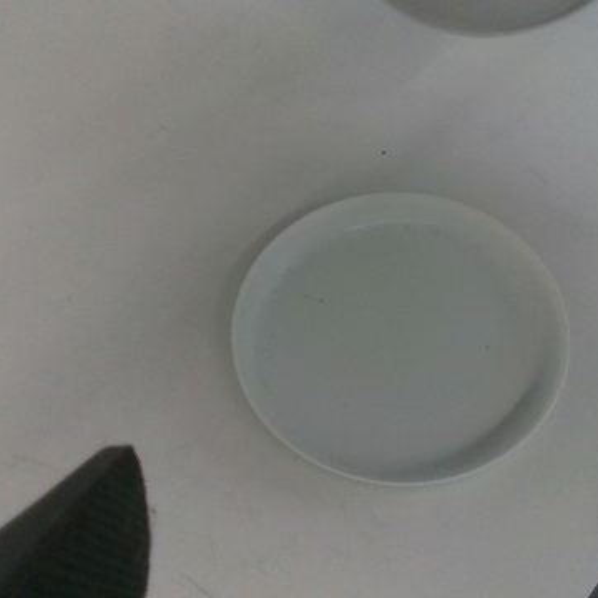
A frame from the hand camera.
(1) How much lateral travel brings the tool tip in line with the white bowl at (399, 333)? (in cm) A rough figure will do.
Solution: About 2 centimeters to the right.
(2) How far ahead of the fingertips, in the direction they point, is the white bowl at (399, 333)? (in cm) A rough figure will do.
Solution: The white bowl at (399, 333) is 31 centimeters ahead.
